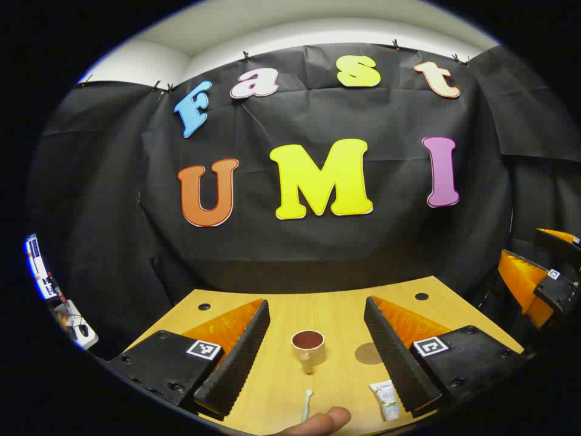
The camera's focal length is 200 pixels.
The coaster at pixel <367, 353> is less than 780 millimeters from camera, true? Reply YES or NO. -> YES.
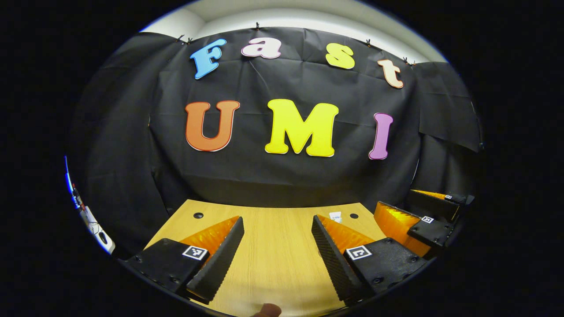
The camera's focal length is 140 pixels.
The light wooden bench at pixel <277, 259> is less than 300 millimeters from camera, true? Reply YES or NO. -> NO.
